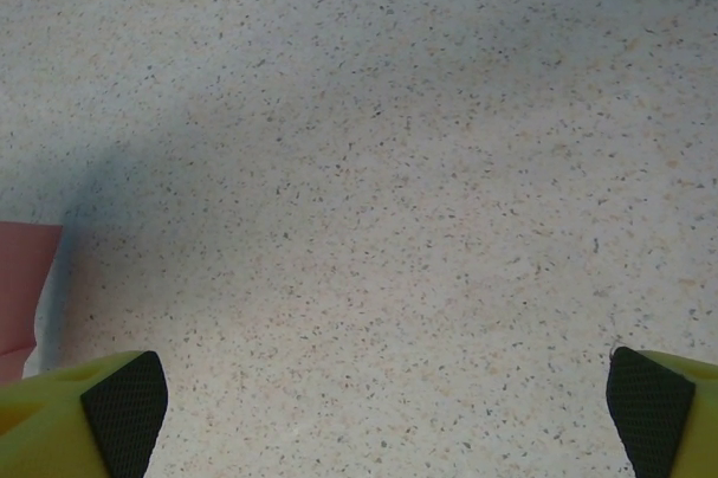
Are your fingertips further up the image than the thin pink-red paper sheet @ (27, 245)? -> No.
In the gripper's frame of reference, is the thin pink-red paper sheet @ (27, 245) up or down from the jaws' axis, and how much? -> The gripper should go 10.9 cm down.
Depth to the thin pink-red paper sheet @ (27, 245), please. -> Estimated at 34.5 cm.
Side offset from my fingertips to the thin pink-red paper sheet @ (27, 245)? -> Probably 26.8 cm left.
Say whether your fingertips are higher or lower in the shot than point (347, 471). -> In the shot, the fingertips appear higher than point (347, 471).
